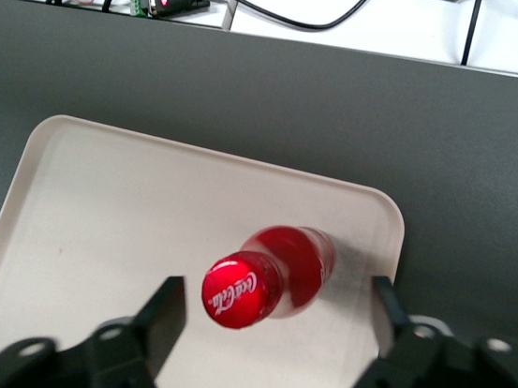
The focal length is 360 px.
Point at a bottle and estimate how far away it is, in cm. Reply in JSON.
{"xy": [273, 280], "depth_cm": 14.3}
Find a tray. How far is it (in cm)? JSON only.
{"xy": [114, 211], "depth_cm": 34.8}
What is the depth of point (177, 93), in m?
0.36
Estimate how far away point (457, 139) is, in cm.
31.3
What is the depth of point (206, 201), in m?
0.34
